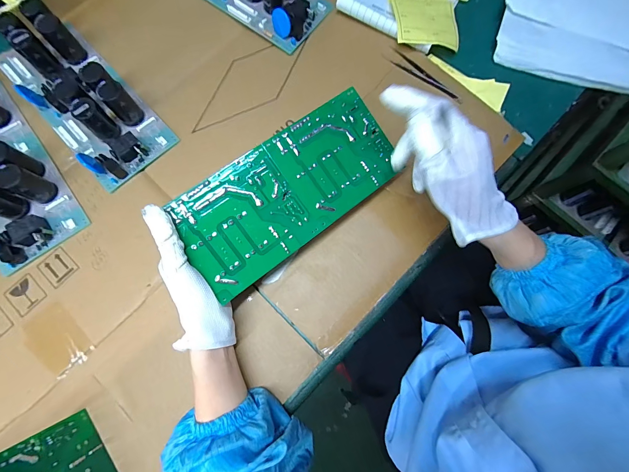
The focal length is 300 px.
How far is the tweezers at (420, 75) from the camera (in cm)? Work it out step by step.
Edge pixels: (392, 60), (458, 102)
Real span parallel to the image plane ≈ 11.0 cm
Apparent span = √((458 - 392)² + (102 - 60)²) = 78 px
Distance from the camera = focal length · real span / apparent span = 300 · 11.0 / 78 = 42.3 cm
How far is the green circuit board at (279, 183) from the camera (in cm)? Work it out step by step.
Edge pixels: (188, 260), (383, 132)
Real span parallel to the image plane ≈ 25.1 cm
Apparent span = √((383 - 188)² + (260 - 132)²) = 233 px
Distance from the camera = focal length · real span / apparent span = 300 · 25.1 / 233 = 32.3 cm
